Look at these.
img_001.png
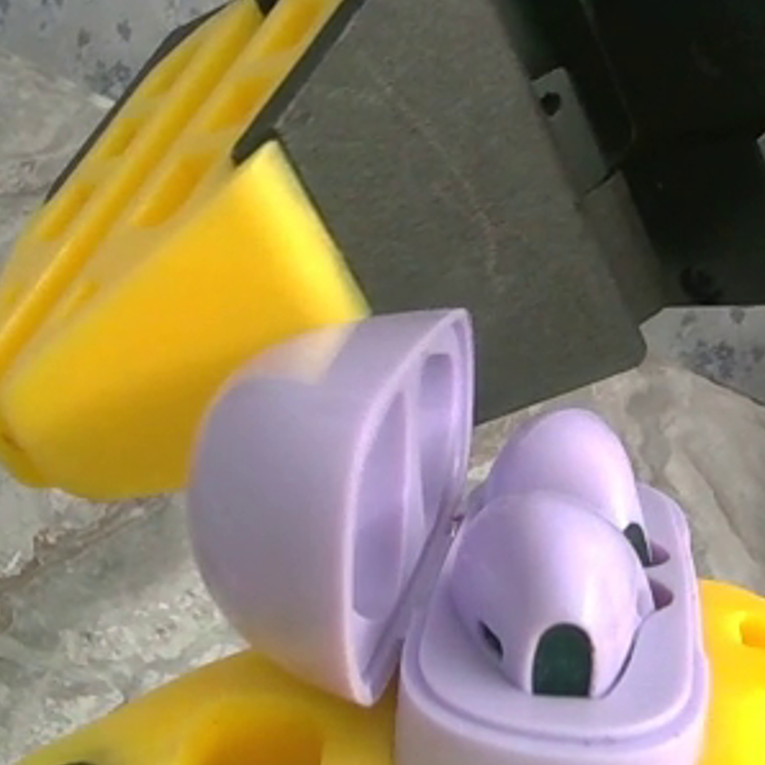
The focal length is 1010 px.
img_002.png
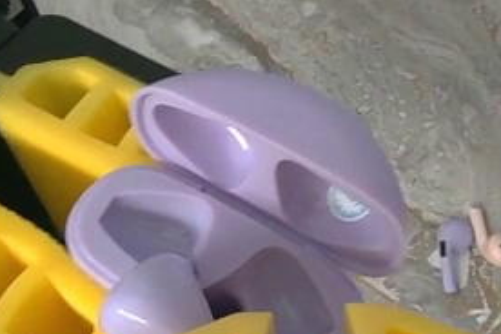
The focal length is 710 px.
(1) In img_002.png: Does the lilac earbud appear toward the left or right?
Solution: right
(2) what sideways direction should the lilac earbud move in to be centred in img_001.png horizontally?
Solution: left
